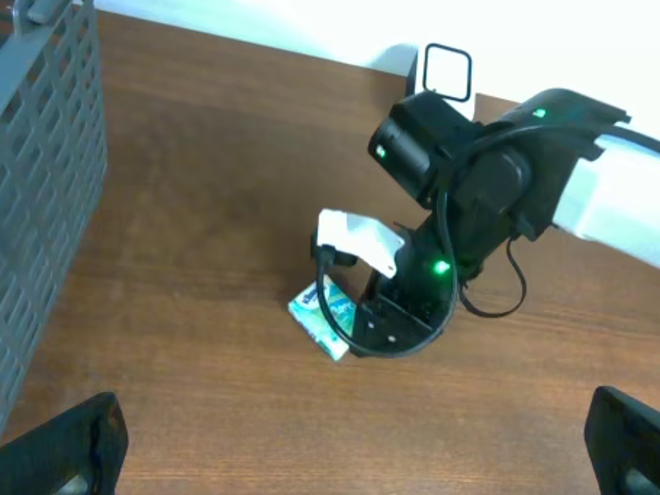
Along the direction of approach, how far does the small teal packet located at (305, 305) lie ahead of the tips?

The small teal packet located at (305, 305): 337mm.

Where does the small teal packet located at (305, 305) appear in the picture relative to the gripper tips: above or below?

In the picture, the small teal packet located at (305, 305) is above the gripper tips.

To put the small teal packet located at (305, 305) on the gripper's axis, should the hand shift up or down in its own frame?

Shift down.

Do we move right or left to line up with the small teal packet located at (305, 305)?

left

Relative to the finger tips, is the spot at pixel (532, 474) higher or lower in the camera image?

In the camera image, the spot at pixel (532, 474) appears lower than the finger tips.

